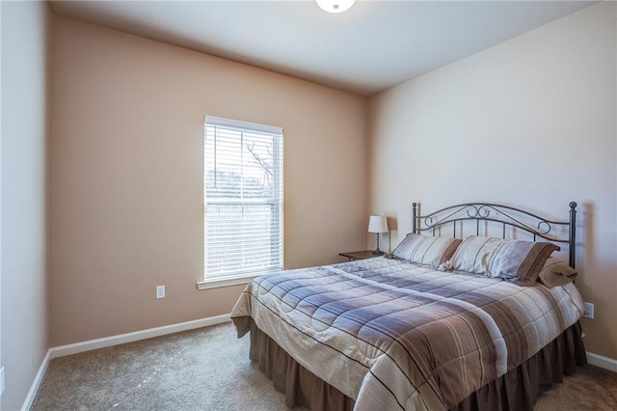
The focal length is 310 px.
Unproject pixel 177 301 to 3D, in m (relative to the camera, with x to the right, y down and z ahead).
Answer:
(-1.26, 0.92, 2.95)

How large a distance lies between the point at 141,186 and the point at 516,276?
3123 mm

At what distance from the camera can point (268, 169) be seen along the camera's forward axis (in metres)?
3.49

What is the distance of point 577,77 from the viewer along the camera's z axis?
239 cm

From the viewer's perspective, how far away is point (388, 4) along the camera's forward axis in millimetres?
2305

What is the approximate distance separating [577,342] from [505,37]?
2.56m

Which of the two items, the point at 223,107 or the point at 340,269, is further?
the point at 223,107

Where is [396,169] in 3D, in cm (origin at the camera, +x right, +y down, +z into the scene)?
(112, -46, 389)

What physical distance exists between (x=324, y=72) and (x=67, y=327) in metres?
3.46

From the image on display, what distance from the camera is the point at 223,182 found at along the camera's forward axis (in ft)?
10.5

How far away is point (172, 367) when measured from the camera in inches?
89.6

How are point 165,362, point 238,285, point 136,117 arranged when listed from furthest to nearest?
point 238,285 > point 136,117 > point 165,362

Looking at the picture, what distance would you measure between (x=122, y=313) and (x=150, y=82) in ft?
6.86

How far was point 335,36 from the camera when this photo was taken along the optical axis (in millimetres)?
2744

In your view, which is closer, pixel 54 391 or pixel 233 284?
pixel 54 391

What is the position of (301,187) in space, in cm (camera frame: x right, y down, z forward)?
(-9, -22, 371)

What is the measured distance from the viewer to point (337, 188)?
405 centimetres

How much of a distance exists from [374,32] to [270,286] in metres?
2.30

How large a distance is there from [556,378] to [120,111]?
391 cm

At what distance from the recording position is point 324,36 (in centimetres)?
274

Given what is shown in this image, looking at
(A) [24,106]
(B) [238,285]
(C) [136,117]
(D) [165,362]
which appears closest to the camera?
(A) [24,106]

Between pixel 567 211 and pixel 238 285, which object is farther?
pixel 238 285

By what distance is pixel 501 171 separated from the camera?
2.85m
